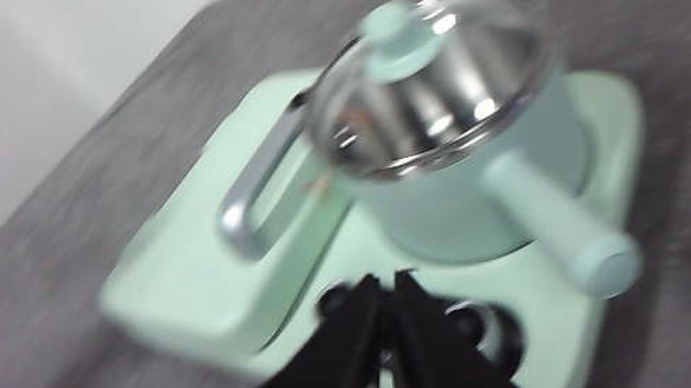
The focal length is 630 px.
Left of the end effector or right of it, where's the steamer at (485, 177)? right
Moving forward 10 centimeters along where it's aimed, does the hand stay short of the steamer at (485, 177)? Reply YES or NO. YES
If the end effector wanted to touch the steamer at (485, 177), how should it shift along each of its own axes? 5.1 centimeters right, 6.1 centimeters down, 18.9 centimeters forward
